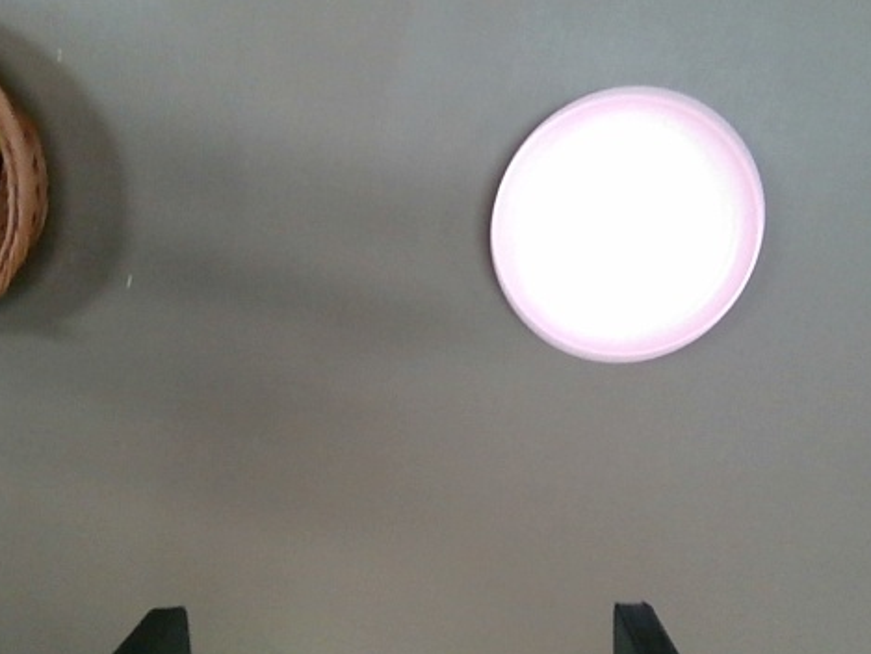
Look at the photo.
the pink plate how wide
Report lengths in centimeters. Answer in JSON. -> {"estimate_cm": 20.1}
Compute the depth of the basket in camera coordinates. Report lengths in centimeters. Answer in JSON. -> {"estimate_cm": 51.5}
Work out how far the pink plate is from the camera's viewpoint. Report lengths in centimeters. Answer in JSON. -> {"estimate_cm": 53.2}
